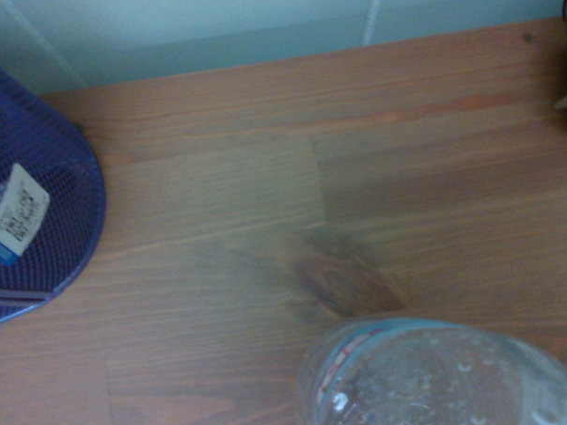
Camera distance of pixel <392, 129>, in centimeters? 28.9 cm.
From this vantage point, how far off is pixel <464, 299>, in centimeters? 27.7 cm.
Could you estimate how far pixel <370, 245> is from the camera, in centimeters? 28.0 cm.
